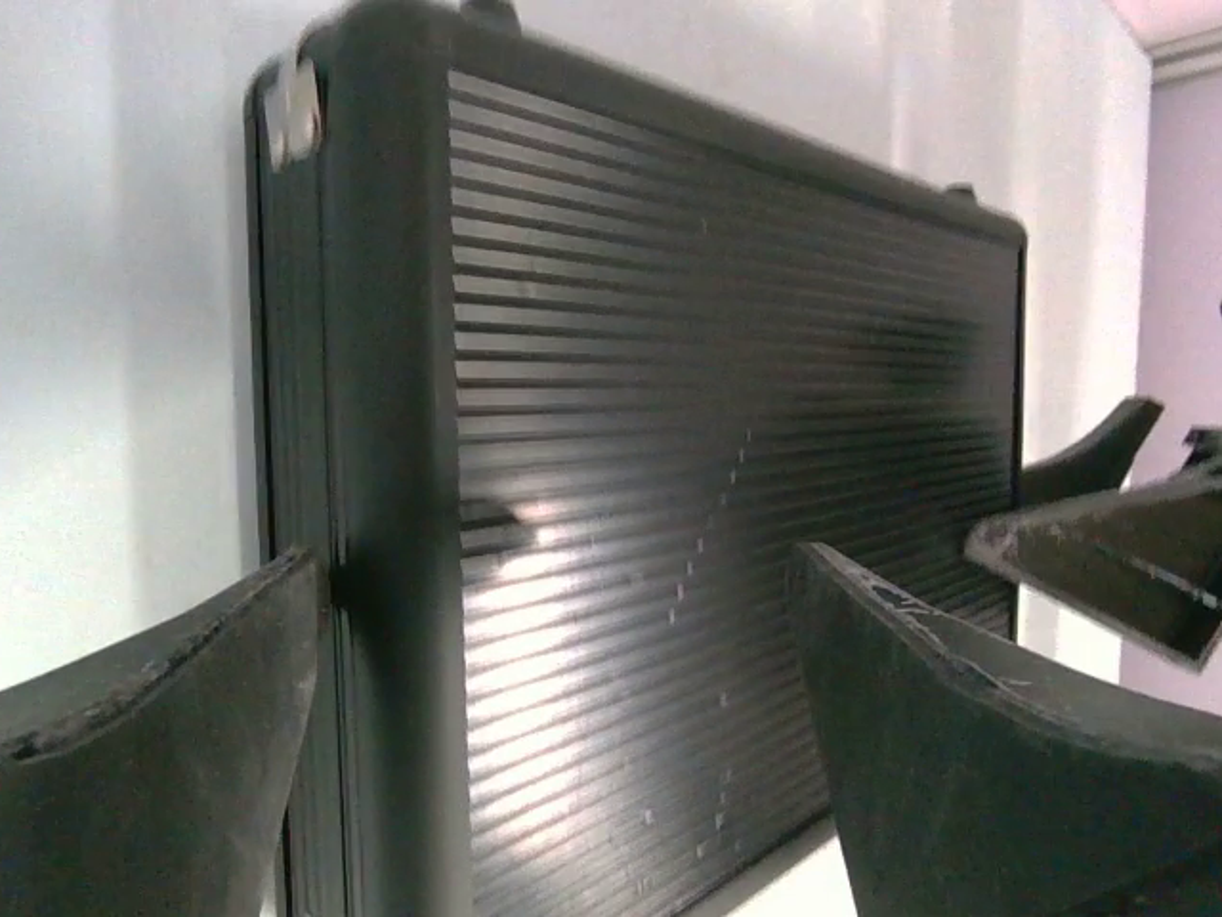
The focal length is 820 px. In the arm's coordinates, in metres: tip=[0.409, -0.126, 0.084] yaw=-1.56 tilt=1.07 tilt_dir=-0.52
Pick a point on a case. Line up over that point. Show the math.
Case: at (642, 333)
Going straight down, the gripper lands at: (513, 551)
Gap right in the picture: about 0.036 m
Gap up in the picture: about 0.045 m
Picture right, in the arm's axes = (cos(yaw), sin(yaw)) = (cos(-1.56), sin(-1.56)) = (0.011, -1.000)
Picture up, in the arm's axes = (-sin(yaw), cos(yaw)) = (1.000, 0.011)
Move = gap right * picture right + gap up * picture up = 0.036 * (0.011, -1.000) + 0.045 * (1.000, 0.011) = (0.045, -0.036) m
Target = tip + move = (0.409, -0.126) + (0.045, -0.036) = (0.454, -0.162) m
Length of the move = sqrt(0.045^2 + (-0.036)^2) = 0.058 m
Already lined up (within 0.02 m)? 0.058 >= 0.02, so no
